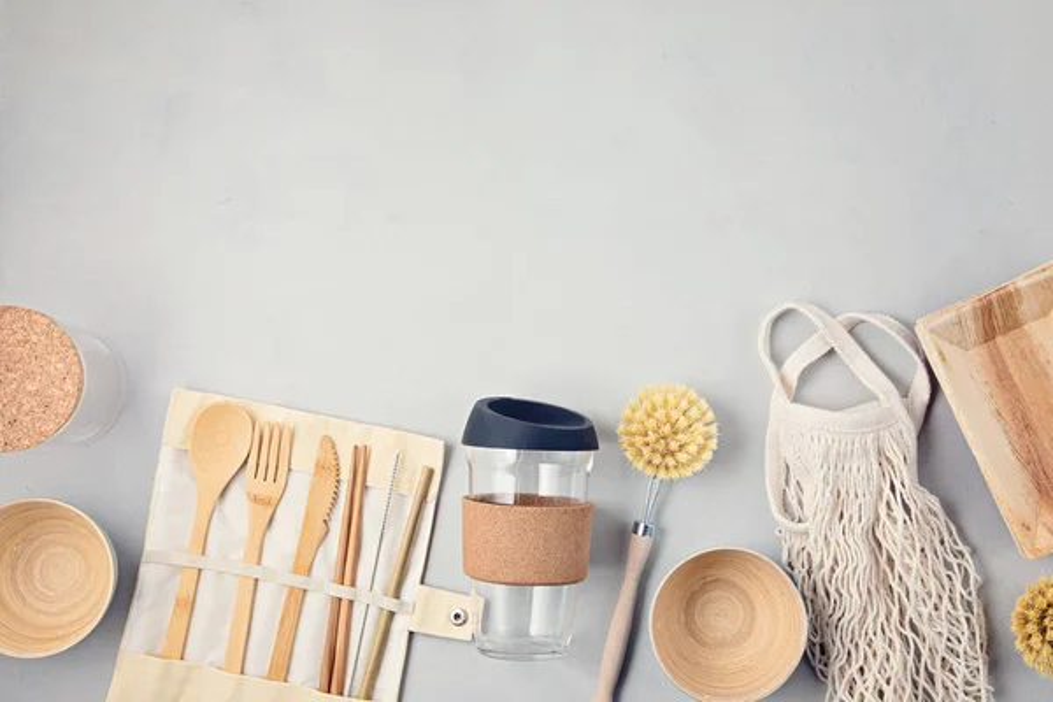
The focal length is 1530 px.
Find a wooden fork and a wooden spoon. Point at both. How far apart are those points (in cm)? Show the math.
Wooden fork: at (260, 515), depth: about 92.7 cm
Wooden spoon: at (211, 481), depth: about 93.3 cm
Offset in the image plane: about 3.7 cm
Depth offset = 93.3 - 92.7 = 0.6 cm
Total distance = sqrt(offset in the image plane^2 + depth offset^2) = sqrt(3.7^2 + 0.6^2) = 3.7 cm
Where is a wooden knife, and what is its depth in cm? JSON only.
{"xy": [306, 551], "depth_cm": 92.3}
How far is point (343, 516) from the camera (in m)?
0.923
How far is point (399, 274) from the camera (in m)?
0.944
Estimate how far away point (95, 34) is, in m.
0.977
